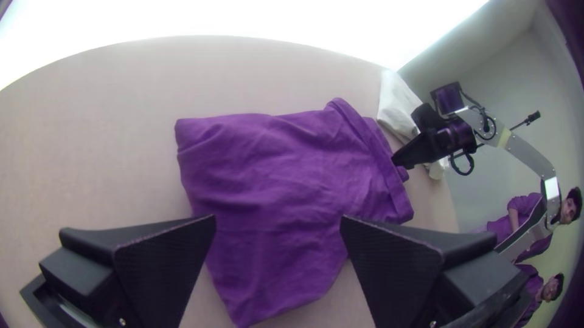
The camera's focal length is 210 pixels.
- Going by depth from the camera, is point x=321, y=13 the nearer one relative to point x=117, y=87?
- No
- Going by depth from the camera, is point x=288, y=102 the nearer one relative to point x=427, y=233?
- No
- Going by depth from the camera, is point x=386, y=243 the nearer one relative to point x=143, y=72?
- Yes
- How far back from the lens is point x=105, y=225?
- About 16.0 centimeters
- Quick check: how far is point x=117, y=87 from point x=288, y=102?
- About 26.3 centimeters
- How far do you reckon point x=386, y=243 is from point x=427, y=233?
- About 1.6 centimeters
